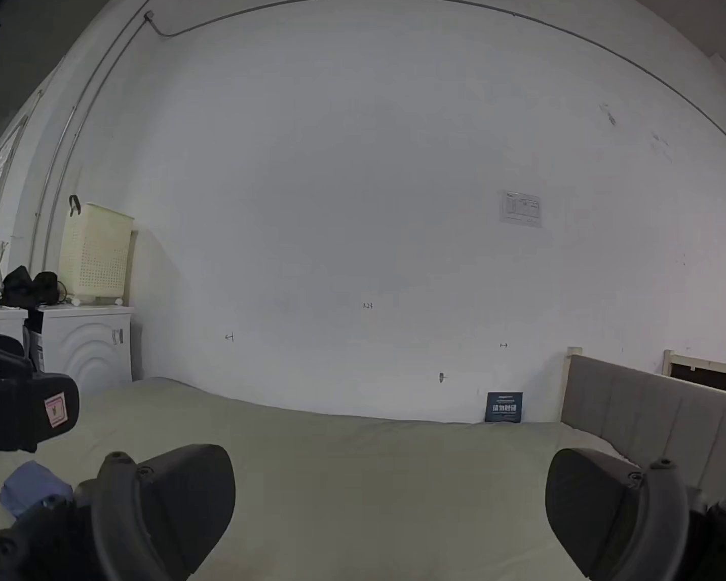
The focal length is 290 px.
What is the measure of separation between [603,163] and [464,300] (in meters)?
1.21

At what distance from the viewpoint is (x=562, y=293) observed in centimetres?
113.1

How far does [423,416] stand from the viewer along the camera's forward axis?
1.15 m

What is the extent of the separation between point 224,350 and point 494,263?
1300 millimetres

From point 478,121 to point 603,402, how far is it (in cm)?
138.6

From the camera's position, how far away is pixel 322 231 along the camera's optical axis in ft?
4.10

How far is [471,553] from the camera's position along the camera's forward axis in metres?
0.35

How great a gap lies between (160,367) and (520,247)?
1.92 metres

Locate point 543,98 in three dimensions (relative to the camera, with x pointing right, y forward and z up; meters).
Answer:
(0.994, 1.204, 1.140)

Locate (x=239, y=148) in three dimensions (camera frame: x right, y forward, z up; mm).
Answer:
(-654, 1321, 741)

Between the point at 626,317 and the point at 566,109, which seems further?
the point at 566,109

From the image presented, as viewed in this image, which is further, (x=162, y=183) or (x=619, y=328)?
(x=162, y=183)

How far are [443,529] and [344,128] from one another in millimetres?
1549

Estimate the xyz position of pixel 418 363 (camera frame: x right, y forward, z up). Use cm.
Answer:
(23.3, 116.9, -30.6)

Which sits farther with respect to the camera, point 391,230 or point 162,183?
point 162,183

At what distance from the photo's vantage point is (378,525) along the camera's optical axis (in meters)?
0.46

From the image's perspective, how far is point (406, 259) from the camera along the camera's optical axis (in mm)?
1207

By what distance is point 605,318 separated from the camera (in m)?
1.09

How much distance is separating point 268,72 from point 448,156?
3.860 ft

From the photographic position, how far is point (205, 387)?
1249mm

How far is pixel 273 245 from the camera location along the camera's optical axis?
1.26 m
